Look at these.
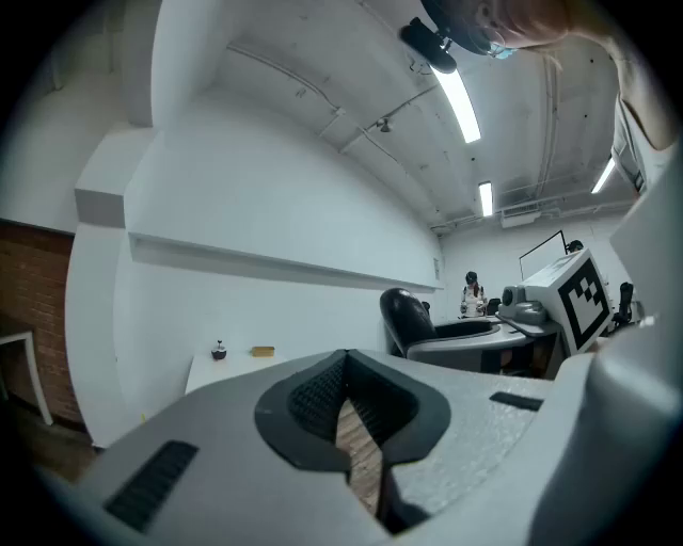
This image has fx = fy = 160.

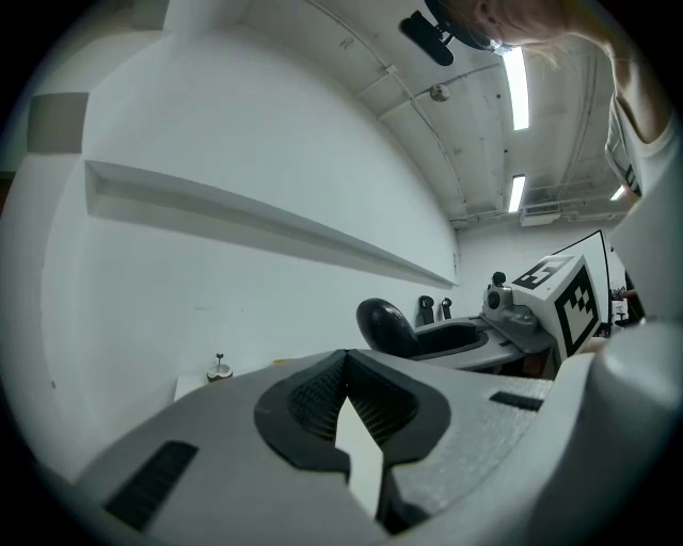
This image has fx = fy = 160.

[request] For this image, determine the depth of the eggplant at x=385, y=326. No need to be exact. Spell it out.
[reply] fourteen centimetres
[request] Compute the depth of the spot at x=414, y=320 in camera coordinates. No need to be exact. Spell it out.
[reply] one hundred ninety-one centimetres
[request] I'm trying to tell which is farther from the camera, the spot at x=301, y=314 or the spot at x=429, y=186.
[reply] the spot at x=429, y=186
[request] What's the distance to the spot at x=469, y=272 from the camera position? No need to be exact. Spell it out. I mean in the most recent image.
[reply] three hundred eighty-seven centimetres
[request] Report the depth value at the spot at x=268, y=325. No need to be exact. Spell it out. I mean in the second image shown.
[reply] seventy-three centimetres
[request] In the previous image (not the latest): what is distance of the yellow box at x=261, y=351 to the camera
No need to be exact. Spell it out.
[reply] one hundred seven centimetres
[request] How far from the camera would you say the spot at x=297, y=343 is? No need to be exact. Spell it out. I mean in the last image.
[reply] eighty-three centimetres
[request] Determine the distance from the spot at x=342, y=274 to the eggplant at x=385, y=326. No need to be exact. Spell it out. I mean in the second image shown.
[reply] ninety-seven centimetres
